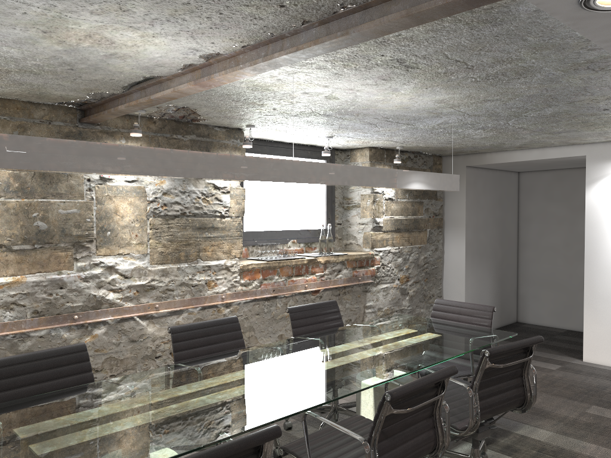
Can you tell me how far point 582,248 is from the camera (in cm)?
650

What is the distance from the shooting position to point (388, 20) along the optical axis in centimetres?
160

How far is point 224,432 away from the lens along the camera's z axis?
1862 millimetres

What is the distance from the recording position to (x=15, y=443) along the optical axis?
1774 mm

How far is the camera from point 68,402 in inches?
85.2

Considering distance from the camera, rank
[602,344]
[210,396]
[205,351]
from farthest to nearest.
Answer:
[602,344], [205,351], [210,396]

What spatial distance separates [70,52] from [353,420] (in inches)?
82.3

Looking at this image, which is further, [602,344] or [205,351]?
[602,344]

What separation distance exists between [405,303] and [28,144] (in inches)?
184

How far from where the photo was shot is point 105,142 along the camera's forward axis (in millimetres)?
3485

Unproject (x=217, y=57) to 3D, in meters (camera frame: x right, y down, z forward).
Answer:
(-0.38, -0.74, 2.27)

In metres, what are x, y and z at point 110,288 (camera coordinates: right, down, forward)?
(-1.30, 0.40, 3.52)

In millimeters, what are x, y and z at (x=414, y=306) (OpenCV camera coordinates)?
(1225, 865, 5922)

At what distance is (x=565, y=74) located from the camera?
8.40ft

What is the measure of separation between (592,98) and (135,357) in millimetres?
3348

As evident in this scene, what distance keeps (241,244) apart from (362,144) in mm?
1695

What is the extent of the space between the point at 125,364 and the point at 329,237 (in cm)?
222

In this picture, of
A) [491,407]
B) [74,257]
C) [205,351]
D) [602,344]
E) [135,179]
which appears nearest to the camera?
[491,407]

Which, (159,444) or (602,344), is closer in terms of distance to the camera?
(159,444)

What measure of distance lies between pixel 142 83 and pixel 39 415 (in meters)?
1.66

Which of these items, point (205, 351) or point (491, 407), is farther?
point (205, 351)

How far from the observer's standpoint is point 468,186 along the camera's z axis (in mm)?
6154

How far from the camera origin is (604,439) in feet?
11.3
